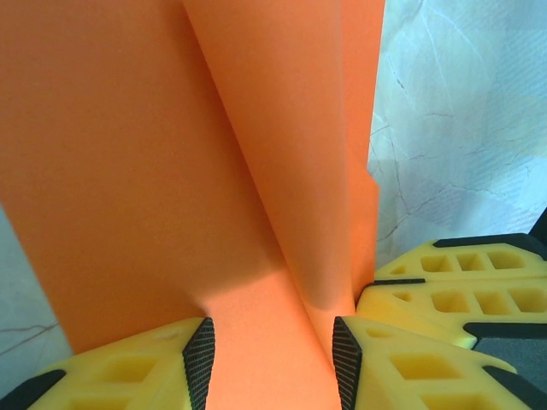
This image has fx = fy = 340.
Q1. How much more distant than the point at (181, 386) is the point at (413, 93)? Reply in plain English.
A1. The distance from the camera to the point at (413, 93) minus the distance to the point at (181, 386) comes out to 5.2 cm.

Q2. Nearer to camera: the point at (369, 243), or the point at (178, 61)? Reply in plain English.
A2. Looking at the point at (369, 243) and the point at (178, 61), the camera sits closer to the point at (178, 61).

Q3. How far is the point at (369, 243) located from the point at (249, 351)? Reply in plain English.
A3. The actual distance between the point at (369, 243) and the point at (249, 351) is close to 5.7 cm.

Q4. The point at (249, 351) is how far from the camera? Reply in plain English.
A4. The distance from the camera to the point at (249, 351) is 10.8 cm.

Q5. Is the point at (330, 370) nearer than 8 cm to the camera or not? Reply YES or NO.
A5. NO.

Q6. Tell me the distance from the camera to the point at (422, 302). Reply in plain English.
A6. Measured from the camera, the point at (422, 302) is 11.3 cm away.

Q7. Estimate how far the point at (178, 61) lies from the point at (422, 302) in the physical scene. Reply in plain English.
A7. The real-world distance between the point at (422, 302) and the point at (178, 61) is approximately 10.5 cm.

